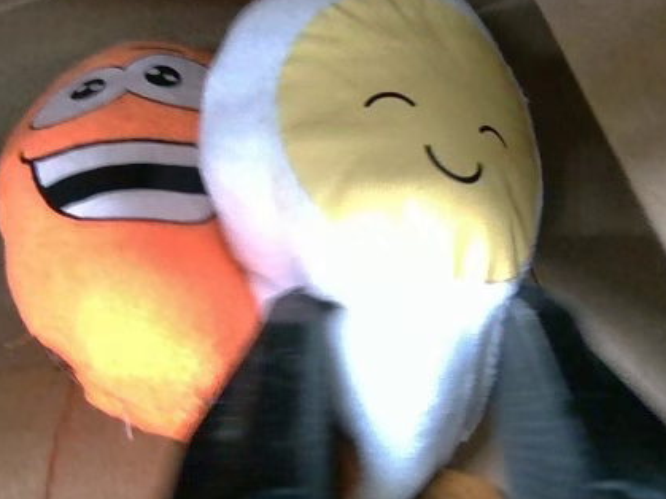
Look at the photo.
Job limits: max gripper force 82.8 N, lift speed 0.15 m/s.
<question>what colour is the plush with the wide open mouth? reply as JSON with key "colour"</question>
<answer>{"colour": "orange"}</answer>
<question>Range to the egg toy at (385, 199)? Answer in a sentence.</question>
<answer>The distance between the lens and the egg toy at (385, 199) is 83 millimeters.</answer>
<question>How far does the camera sit from point (236, 102)? Answer in a sentence.</question>
<answer>Point (236, 102) is at a depth of 96 millimeters.</answer>
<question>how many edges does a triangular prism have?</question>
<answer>9 edges</answer>
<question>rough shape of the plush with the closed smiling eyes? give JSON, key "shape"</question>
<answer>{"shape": "rounded, egg-like"}</answer>
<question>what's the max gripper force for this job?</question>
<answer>The max gripper force is 82.8 N.</answer>
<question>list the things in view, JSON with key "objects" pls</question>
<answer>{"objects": ["plush toy with a big open grin", "plush toy with a closed-mouth smile", "gripper fingers", "cardboard box"]}</answer>
<question>What's the distance to point (426, 86) from the camera position? Answer in a sentence.</question>
<answer>Judging by eye, point (426, 86) is 93 millimeters from the camera.</answer>
<question>What's the z-distance of point (487, 150) from the camera? Answer in a sentence.</question>
<answer>The range from the camera to point (487, 150) is 92 millimeters.</answer>
